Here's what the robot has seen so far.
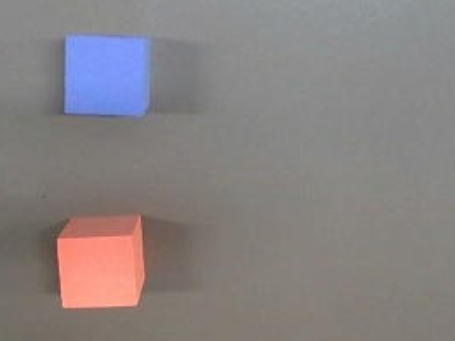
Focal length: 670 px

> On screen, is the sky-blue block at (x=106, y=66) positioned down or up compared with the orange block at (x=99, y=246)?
up
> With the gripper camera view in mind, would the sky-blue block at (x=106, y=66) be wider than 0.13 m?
no
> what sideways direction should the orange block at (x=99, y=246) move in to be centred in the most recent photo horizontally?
right
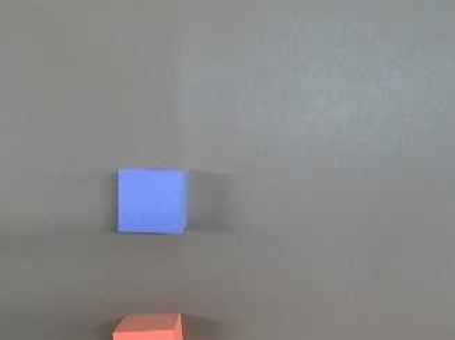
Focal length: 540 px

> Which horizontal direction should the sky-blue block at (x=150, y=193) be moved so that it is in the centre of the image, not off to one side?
right
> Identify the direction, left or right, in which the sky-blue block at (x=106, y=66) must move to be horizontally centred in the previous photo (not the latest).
right
